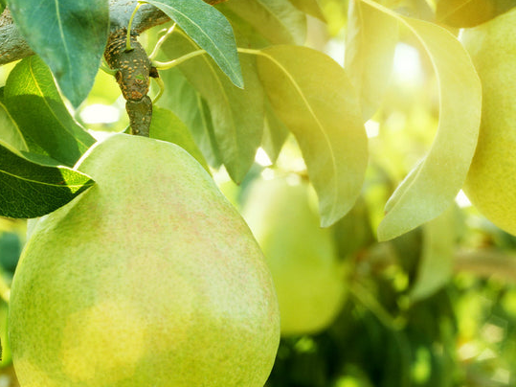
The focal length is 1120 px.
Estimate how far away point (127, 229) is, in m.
0.314
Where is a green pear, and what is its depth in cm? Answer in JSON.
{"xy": [142, 307], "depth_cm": 30.1}
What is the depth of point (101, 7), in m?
0.290
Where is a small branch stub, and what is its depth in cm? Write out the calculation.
Position in the image: (132, 78)
Edge pixels: (120, 29), (145, 135)
Size in pixels = sqrt((145 - 120)^2 + (135 - 29)^2) = 109 px
Physical size ≈ 3.3 cm
Distance from the camera = focal length * physical size / size in pixels = 1120 * 3.3 / 109 = 33.9 cm
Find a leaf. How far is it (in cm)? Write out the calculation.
Position in the image: (447, 139)
Edge pixels: (415, 227), (459, 43)
Size in pixels = sqrt((459 - 415)^2 + (227 - 43)^2) = 189 px
Physical size ≈ 5.8 cm
Distance from the camera = focal length * physical size / size in pixels = 1120 * 5.8 / 189 = 34.4 cm
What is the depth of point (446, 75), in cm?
35.1
